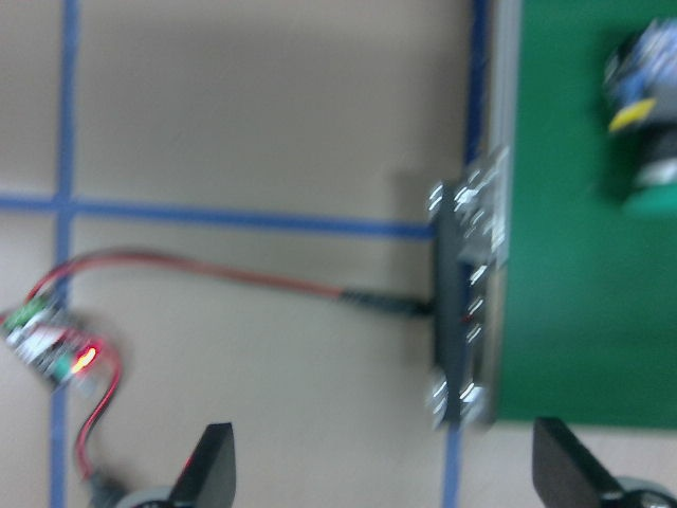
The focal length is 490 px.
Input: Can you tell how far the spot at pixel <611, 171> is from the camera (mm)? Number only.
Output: 267
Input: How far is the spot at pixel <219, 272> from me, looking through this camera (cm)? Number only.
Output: 29.6
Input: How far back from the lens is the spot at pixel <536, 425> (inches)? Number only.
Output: 5.6
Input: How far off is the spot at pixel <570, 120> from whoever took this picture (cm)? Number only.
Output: 27.0
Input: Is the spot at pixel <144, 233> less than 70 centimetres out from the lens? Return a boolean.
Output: True
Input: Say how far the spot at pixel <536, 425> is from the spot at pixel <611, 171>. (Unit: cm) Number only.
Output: 18.2
